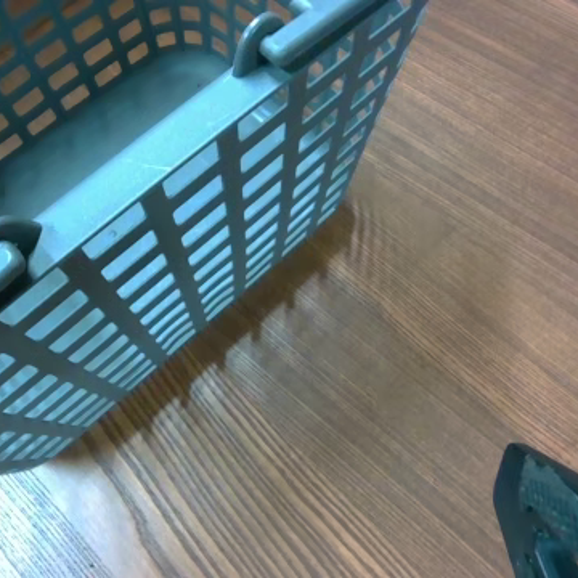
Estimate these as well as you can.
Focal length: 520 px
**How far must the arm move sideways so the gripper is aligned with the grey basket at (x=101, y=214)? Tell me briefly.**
It's 3.7 centimetres left.

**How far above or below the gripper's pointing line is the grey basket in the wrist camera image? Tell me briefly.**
The grey basket is 2.8 centimetres up.

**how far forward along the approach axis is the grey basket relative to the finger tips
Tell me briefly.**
6.8 centimetres forward.

